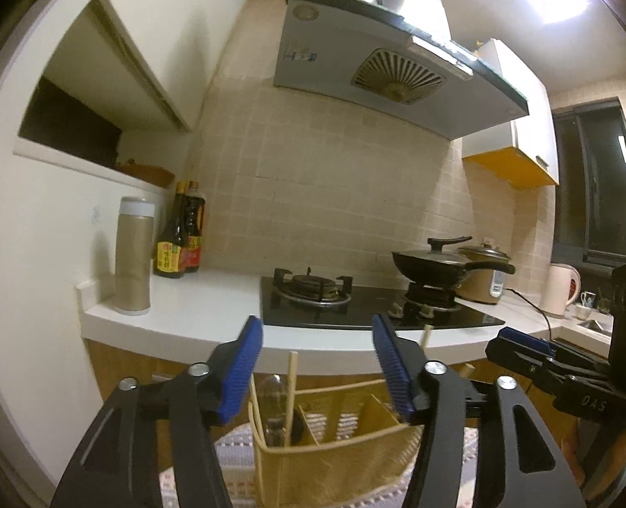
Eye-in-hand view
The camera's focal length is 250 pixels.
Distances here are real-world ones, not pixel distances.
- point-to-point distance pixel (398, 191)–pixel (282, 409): 1.002 meters
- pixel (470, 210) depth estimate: 1.117 meters
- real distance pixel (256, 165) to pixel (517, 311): 1.197 meters
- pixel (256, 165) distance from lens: 0.895 meters
